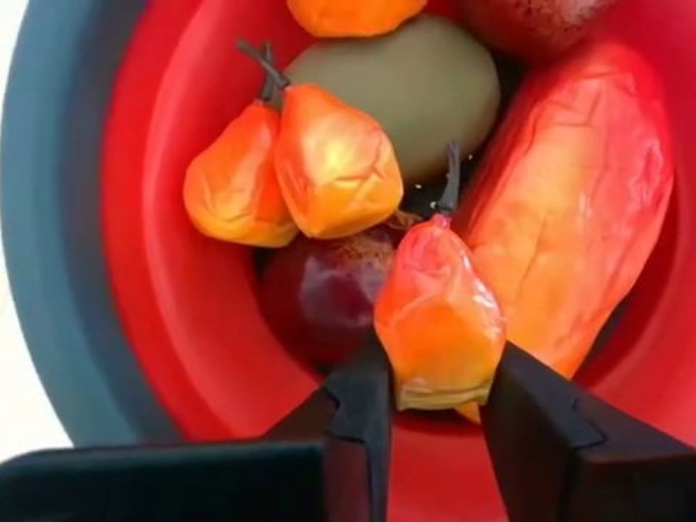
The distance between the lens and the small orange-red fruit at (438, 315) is 8.7 centimetres.
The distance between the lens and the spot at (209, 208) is 11.9 centimetres.
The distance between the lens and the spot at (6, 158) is 9.1 centimetres.
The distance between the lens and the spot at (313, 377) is 14.2 centimetres.
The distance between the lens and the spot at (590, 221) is 11.6 centimetres.
